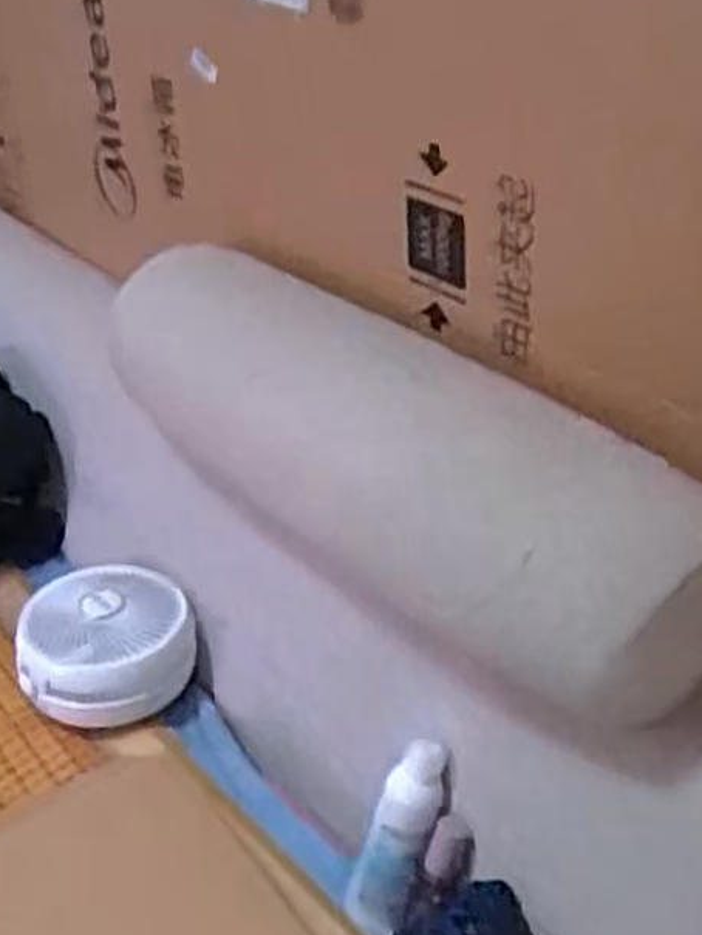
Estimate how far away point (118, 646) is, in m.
1.253
